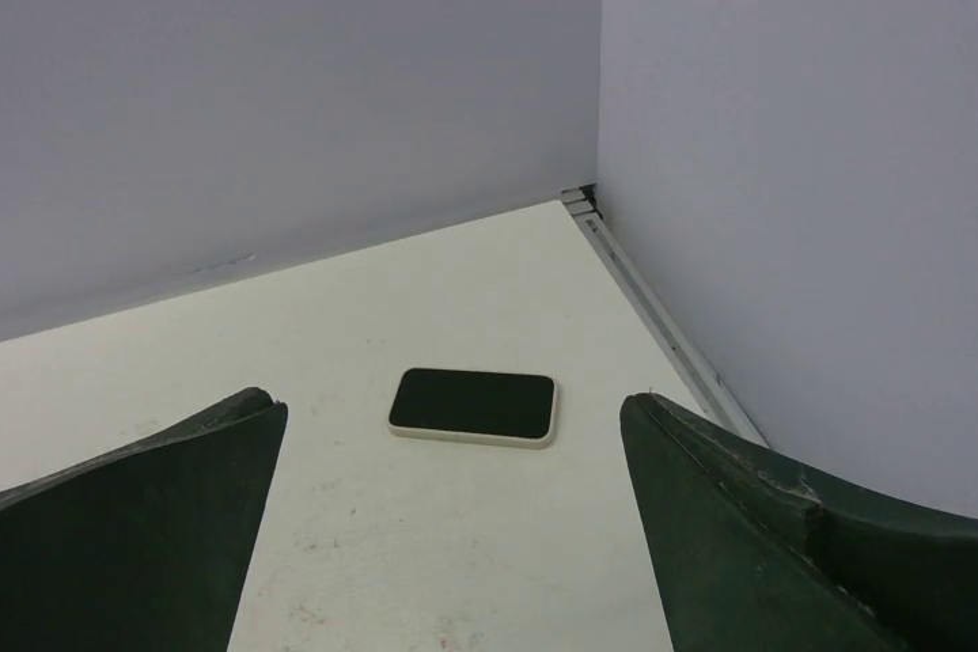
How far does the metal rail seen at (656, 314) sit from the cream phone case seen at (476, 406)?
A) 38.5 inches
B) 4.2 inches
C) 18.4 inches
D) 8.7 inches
D)
